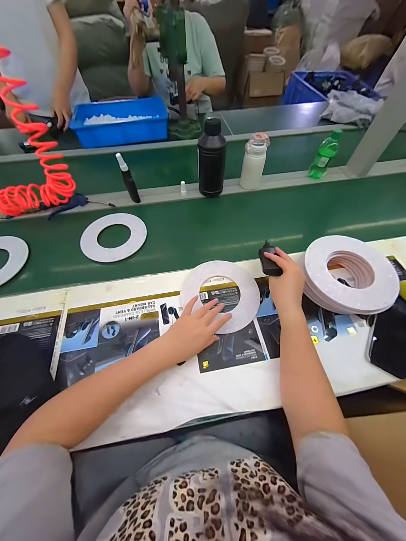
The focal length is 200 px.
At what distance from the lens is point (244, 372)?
16.12 inches

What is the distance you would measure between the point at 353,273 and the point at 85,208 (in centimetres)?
84.1

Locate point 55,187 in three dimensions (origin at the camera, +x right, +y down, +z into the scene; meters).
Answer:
(-0.462, -0.262, 0.621)

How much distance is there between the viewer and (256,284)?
1.676 feet

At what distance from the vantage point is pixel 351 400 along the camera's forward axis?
38.7cm

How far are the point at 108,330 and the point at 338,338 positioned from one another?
525mm

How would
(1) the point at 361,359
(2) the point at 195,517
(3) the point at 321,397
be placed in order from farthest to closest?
(1) the point at 361,359, (3) the point at 321,397, (2) the point at 195,517

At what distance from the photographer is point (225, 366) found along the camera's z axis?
42.0 cm

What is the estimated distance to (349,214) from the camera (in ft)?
3.806

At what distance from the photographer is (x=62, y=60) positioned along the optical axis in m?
0.777

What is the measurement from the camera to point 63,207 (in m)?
0.665

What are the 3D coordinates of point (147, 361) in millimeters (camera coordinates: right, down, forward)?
(-101, 164, 358)

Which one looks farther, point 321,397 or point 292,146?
point 292,146

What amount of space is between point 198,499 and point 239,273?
1.357 ft

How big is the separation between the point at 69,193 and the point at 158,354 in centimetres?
61.1

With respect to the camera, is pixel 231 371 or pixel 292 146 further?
pixel 292 146

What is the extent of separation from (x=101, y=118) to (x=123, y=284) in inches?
37.35

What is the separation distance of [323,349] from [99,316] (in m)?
0.521

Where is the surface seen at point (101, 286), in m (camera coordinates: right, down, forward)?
(-0.262, 0.042, 0.511)

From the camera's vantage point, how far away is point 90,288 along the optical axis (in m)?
0.511

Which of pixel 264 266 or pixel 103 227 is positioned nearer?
pixel 264 266

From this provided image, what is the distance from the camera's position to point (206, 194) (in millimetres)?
710

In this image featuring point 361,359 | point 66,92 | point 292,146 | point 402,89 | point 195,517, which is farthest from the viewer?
point 292,146
